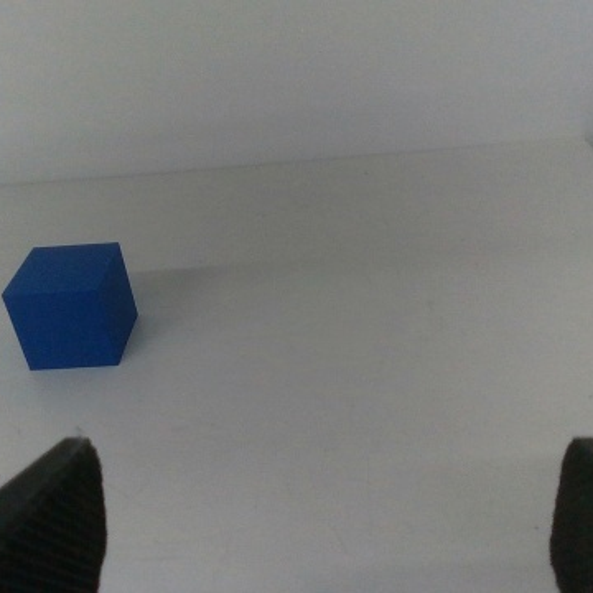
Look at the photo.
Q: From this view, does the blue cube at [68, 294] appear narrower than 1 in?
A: no
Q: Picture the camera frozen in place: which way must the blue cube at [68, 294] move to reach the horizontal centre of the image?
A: right
